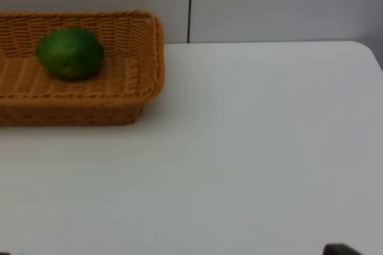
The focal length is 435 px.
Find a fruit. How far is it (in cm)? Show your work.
Location: (69, 52)
Edges: (36, 53), (104, 53)
Size in the image = 104 - 36 = 68 px
Actual size ≈ 9.2 cm
Depth = focal length * actual size / size in the image = 435 * 9.2 / 68 = 58.9 cm
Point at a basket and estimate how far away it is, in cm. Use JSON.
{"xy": [47, 112], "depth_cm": 52.4}
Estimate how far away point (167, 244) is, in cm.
44.2
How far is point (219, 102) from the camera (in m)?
0.596
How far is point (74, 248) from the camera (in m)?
0.438
